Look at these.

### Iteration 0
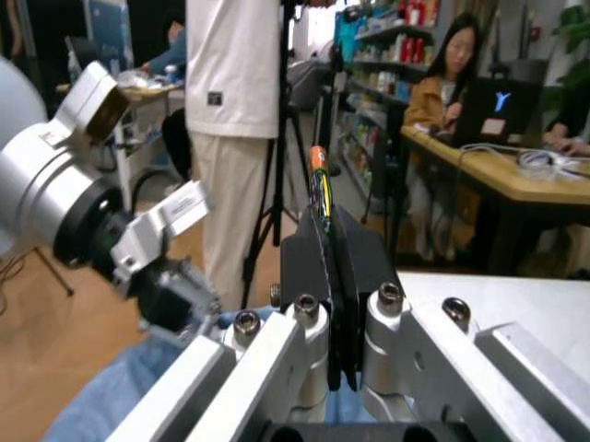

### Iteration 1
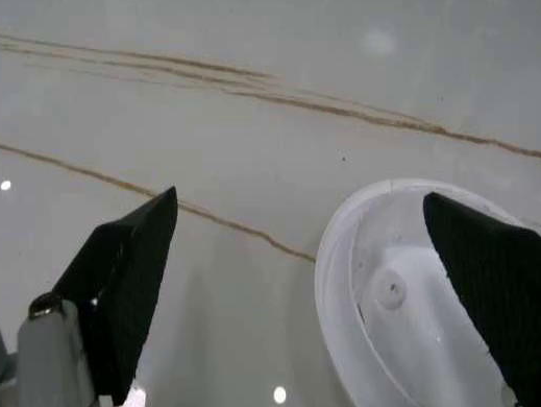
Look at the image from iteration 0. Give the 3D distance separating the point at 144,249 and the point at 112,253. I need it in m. 0.027
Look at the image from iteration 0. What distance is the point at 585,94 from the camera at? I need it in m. 1.719
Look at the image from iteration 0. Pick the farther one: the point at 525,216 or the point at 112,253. point at 525,216
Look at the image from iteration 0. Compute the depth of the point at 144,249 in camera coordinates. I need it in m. 0.234
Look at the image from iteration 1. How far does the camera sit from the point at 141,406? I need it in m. 0.116
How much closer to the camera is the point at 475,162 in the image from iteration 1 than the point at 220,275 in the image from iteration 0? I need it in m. 0.861
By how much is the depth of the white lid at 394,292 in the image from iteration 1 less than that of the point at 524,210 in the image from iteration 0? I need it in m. 0.864
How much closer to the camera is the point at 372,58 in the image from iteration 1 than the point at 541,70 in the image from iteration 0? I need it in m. 2.100
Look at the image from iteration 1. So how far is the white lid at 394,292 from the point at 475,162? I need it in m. 0.089
